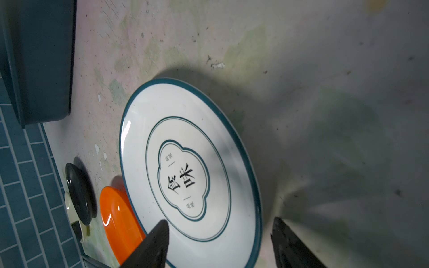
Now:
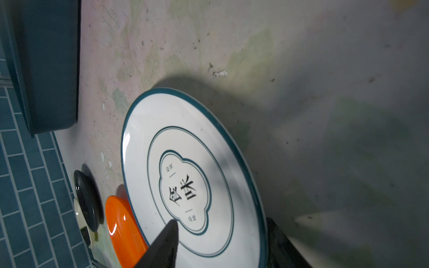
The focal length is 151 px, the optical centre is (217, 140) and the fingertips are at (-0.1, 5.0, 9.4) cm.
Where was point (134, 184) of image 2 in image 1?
[132, 174]
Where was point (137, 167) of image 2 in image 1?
[135, 158]
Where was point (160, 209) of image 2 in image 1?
[158, 198]
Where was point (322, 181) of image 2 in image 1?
[306, 162]
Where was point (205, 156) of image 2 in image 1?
[204, 145]
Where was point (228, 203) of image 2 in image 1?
[226, 189]
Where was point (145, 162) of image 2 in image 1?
[143, 152]
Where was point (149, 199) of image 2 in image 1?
[147, 189]
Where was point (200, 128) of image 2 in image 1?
[202, 117]
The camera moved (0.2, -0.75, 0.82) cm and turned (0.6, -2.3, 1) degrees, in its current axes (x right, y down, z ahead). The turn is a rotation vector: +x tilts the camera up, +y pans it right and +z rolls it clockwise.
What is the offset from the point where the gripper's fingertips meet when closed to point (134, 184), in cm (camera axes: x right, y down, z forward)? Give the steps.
In image 1: (132, 174)
Lens distortion: small
Corrected for the turn = (132, 174) rotated by (-0.6, 2.3, -1) degrees = (140, 176)
Shift in y = 176 - 184 = -8 px, too small to triangulate
Estimated depth ≈ 17.9 cm
Right of the camera ≈ -9.9 cm
Down from the camera ≈ 4.9 cm
From the fingertips = (right, down, depth) - fingertips = (-9.9, 4.9, 17.9) - (-0.1, 5.0, 9.4) = (-9.8, -0.1, 8.5) cm
Between the fingers? no
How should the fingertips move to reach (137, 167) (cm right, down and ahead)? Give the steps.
In image 1: (135, 158)
Lens distortion: small
Corrected for the turn = (135, 158) rotated by (-0.6, 2.3, -1) degrees = (143, 161)
Shift in x = 143 - 137 = 6 px, too small to triangulate
Estimated depth ≈ 17.0 cm
Right of the camera ≈ -9.1 cm
Down from the camera ≈ 2.9 cm
From the fingertips = (right, down, depth) - fingertips = (-9.1, 2.9, 17.0) - (-0.1, 5.0, 9.4) = (-9.0, -2.1, 7.6) cm
Between the fingers? no
